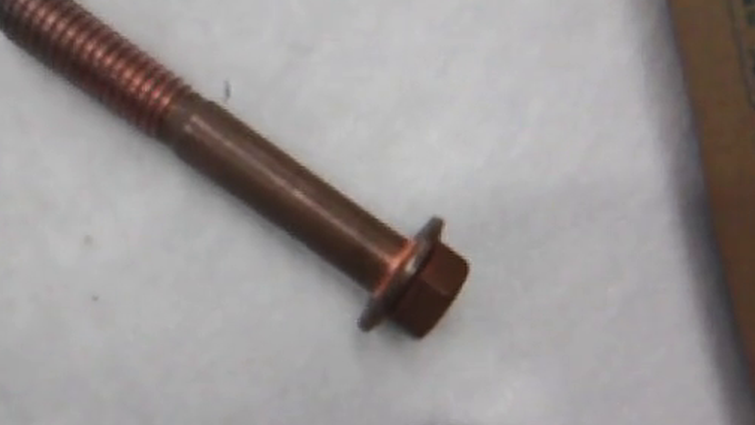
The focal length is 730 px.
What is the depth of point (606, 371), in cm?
12.8
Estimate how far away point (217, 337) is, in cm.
11.4
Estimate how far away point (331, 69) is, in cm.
11.4
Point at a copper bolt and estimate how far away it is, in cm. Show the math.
Location: (233, 151)
Edge pixels: (0, 31), (450, 303)
Size in the image = sqrt((450 - 0)^2 + (303 - 31)^2) = 526 px
Physical size: about 7.2 cm
Depth = focal length * physical size / size in the image = 730 * 7.2 / 526 = 10.0 cm
